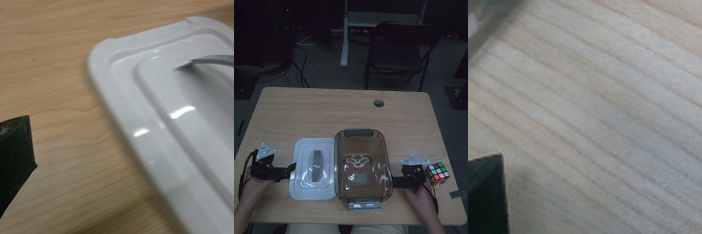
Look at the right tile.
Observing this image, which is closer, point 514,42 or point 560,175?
point 560,175

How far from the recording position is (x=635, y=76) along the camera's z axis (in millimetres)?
126

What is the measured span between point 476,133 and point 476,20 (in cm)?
4.2

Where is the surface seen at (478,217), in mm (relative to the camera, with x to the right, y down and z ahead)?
(-19, 18, 78)

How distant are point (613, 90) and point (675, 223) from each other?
0.043 meters

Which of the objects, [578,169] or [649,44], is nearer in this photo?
[578,169]

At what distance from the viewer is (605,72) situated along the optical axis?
12.8 centimetres

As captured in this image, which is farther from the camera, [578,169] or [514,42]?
[514,42]

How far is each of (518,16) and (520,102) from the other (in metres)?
0.033

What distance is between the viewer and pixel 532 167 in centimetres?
11.3

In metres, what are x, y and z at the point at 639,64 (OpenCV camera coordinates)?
(0.016, -0.015, 0.128)

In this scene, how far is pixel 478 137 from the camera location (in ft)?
0.393

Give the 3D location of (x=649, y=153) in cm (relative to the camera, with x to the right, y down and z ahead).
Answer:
(1.7, 1.0, 11.1)

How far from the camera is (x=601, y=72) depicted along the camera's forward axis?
0.128 m

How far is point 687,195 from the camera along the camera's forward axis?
10.4cm

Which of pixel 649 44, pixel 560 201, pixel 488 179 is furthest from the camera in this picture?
pixel 649 44

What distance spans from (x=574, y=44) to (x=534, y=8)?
2.0 cm

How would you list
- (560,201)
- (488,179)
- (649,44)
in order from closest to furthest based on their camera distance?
(488,179) → (560,201) → (649,44)

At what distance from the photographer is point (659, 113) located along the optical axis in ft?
0.387

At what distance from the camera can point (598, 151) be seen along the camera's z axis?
113mm

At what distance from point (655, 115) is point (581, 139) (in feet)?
0.069

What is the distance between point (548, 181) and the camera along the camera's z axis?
110 millimetres

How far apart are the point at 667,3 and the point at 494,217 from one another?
0.299 ft
